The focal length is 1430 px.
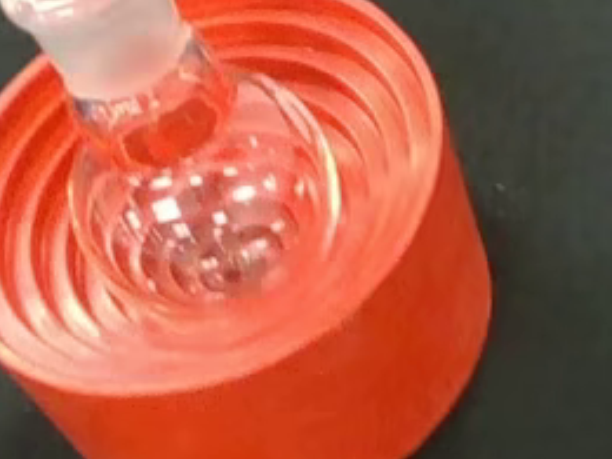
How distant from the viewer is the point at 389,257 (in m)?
0.238

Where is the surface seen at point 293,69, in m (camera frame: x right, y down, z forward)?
(-0.003, -0.031, 0.278)

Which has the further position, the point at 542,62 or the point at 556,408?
the point at 542,62

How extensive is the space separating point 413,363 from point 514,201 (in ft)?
0.187

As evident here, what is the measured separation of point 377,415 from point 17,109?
92 millimetres

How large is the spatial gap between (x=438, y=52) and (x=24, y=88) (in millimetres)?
95

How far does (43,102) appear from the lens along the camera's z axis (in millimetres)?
284

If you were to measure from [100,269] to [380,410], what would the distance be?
2.25 inches

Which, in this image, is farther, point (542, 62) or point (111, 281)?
point (542, 62)

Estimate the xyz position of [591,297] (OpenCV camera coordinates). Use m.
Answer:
(0.056, 0.014, 0.281)

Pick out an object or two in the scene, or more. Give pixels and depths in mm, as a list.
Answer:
- round-bottom flask [168,151]: 249 mm

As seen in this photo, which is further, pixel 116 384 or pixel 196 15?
pixel 196 15

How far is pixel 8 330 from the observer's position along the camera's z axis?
0.254 m

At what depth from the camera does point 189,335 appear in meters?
0.261

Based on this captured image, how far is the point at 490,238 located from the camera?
11.58 inches

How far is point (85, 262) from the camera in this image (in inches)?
10.94

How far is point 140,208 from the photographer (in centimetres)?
25.5

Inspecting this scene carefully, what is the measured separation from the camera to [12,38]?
1.178 ft
